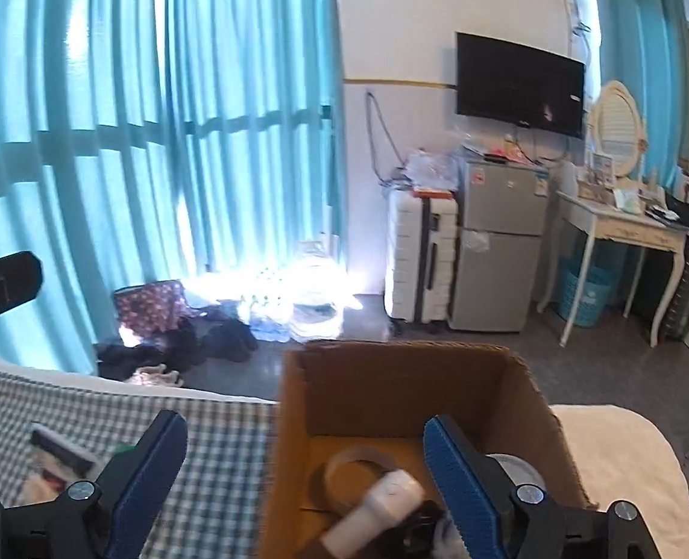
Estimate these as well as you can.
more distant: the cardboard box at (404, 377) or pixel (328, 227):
Pixel (328, 227).
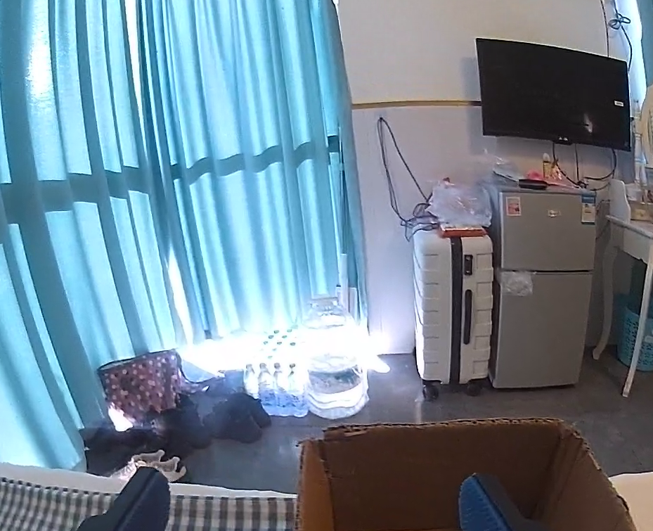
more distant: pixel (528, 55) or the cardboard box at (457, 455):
Pixel (528, 55).
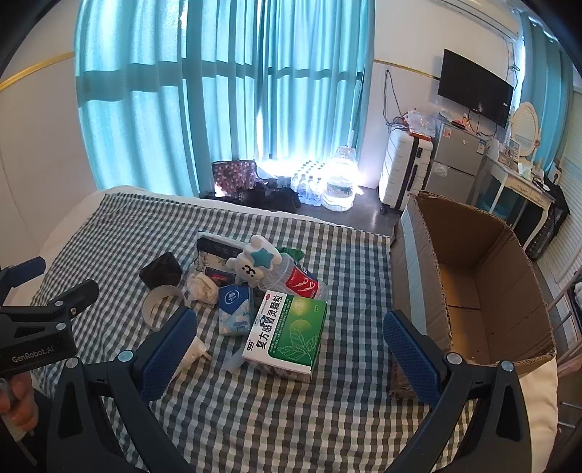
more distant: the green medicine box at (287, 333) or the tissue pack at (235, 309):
The tissue pack.
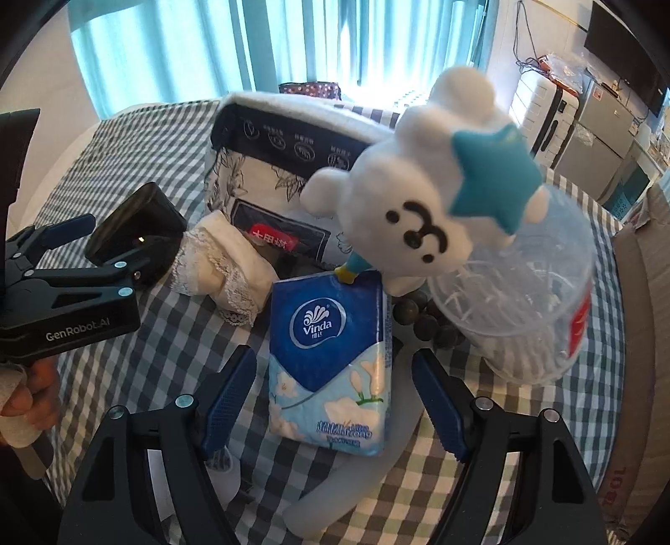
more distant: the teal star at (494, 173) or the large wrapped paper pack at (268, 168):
The large wrapped paper pack.
